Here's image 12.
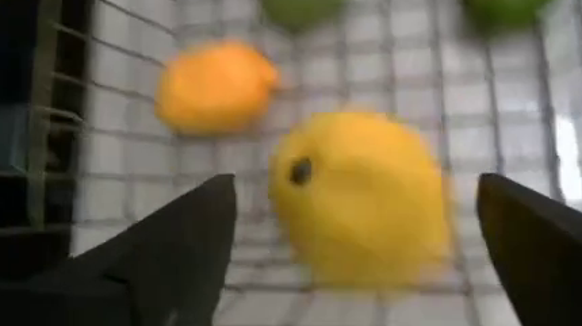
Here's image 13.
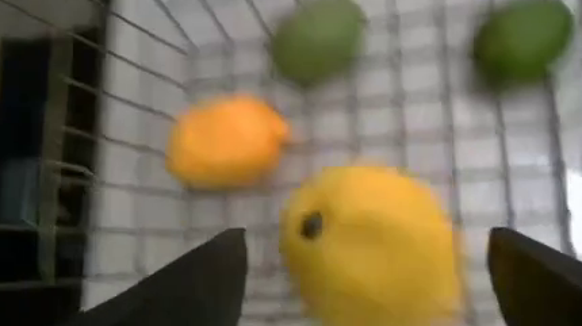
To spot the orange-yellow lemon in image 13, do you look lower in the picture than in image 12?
yes

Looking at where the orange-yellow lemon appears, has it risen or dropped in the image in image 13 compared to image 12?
dropped

